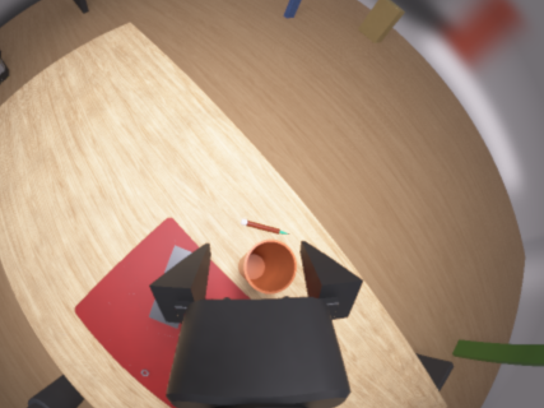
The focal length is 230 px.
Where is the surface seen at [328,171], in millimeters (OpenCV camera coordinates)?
(330, -190, 1296)

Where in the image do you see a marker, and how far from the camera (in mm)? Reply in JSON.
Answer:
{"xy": [263, 227], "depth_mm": 401}

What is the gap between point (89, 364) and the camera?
0.240 meters

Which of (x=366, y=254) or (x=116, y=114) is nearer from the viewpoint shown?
(x=116, y=114)

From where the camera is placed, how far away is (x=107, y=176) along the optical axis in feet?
1.135

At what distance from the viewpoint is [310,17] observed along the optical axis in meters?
1.884

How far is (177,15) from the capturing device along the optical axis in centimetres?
136.5

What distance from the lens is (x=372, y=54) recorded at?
2001 millimetres

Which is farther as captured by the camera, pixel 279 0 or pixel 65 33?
pixel 279 0

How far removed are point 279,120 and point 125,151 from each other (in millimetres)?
1061

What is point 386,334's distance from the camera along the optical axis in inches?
16.98

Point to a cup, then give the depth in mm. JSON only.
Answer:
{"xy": [269, 267], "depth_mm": 370}

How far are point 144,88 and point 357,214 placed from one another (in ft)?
3.998

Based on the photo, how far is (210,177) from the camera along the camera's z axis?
0.408 metres

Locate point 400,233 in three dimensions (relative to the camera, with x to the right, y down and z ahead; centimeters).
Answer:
(87.4, 19.6, 135.9)

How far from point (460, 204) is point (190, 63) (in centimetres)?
268.0

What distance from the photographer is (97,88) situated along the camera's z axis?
38.0 cm

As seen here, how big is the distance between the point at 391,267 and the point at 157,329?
1368 mm

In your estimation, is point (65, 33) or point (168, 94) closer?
point (168, 94)
